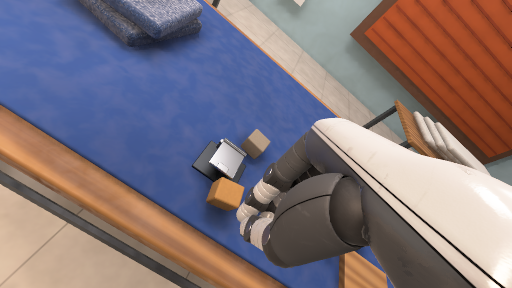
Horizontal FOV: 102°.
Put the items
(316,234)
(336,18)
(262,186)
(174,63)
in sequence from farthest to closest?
(336,18)
(174,63)
(262,186)
(316,234)

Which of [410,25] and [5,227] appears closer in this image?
[5,227]

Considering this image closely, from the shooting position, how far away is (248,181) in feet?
1.870

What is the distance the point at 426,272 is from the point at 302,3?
410.0cm

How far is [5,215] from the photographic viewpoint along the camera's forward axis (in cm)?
84.7

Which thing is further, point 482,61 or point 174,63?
point 482,61

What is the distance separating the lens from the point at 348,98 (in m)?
3.919

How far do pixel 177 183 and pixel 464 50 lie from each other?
4389mm

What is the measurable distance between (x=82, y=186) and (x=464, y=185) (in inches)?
19.35

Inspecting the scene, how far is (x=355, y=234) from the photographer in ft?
0.297

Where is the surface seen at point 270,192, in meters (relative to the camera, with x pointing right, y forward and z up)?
(0.014, 0.205, -0.047)

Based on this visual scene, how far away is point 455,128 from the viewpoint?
12.472 feet

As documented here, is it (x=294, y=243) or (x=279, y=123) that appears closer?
(x=294, y=243)

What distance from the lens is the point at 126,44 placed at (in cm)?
57.4

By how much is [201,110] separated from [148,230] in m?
0.340

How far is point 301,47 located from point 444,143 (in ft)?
8.994

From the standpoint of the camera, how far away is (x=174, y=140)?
20.11 inches

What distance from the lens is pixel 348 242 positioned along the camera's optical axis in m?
0.098

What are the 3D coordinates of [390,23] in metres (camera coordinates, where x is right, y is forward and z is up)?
(2.011, 3.146, 1.802)

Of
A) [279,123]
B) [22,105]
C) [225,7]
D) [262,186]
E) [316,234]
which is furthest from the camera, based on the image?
[225,7]

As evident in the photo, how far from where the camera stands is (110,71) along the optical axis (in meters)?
0.513

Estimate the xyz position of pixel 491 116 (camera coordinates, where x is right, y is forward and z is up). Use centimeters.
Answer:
(391.0, 349.2, 45.7)

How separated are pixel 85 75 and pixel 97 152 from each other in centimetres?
19.9
